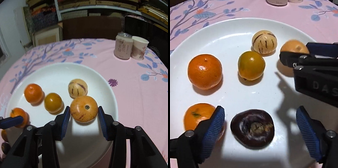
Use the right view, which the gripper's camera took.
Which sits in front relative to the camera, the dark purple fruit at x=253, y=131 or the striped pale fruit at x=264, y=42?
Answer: dark purple fruit
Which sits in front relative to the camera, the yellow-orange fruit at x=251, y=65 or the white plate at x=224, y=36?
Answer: yellow-orange fruit
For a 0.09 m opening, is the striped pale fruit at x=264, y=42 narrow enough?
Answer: Yes.
